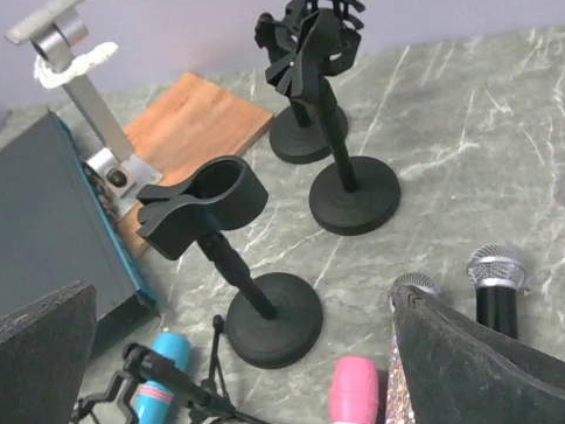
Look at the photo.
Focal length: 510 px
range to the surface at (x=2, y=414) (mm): 92
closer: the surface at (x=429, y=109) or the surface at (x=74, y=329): surface at (x=74, y=329)
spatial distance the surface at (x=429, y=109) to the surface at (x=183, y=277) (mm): 383
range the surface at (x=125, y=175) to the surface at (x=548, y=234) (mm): 526
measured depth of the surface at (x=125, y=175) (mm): 701
